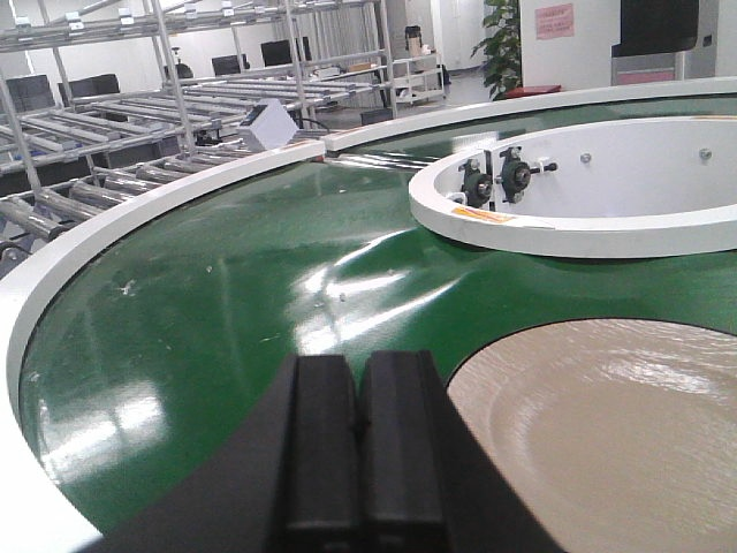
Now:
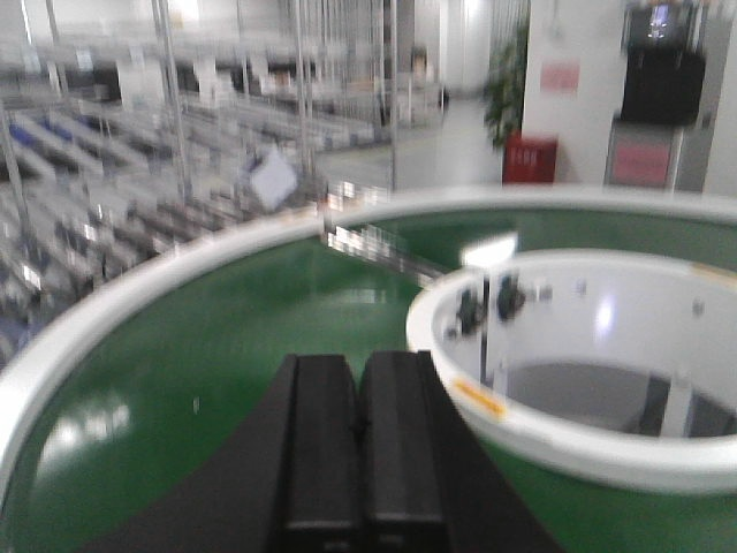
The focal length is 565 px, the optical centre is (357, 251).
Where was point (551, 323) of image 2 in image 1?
[559, 196]
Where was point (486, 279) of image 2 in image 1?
[487, 150]
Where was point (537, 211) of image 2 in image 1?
[537, 112]
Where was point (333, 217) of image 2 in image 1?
[334, 138]
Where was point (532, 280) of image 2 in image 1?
[535, 153]
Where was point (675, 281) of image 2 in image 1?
[679, 130]
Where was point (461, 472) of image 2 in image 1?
on the gripper
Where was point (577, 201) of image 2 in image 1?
[577, 98]
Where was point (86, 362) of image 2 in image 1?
[102, 260]
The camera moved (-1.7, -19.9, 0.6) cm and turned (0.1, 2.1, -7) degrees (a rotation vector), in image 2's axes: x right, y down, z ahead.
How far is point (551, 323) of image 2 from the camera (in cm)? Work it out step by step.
Same point in image 1: (559, 196)
Lens distortion: small
With the camera's turn undone = (559, 196) rotated by (-0.1, -2.1, 7) degrees = (541, 221)
Parallax in y = 221 − 323 = -102 px
Pixels from centre = 221 − 251 = -30 px
Depth = (focal length × move down − pixels from centre × move ahead) ÷ parallax = (565 × (-19.9) − (-30) × 0.6) ÷ (-102) = (-11243.5 − (-18)) ÷ (-102) = -11225.5 ÷ (-102) = 110.1 cm
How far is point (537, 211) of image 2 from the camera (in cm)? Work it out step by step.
Same point in image 1: (537, 112)
Lens distortion: small
With the camera's turn undone = (537, 112) rotated by (-0.1, -2.1, 7) degrees = (530, 136)
Parallax in y = 136 − 211 = -75 px
Pixels from centre = 136 − 251 = -115 px
Depth = (focal length × move down − pixels from centre × move ahead) ÷ parallax = (565 × (-19.9) − (-115) × 0.6) ÷ (-75) = (-11243.5 − (-69)) ÷ (-75) = -11174.5 ÷ (-75) = 149.0 cm
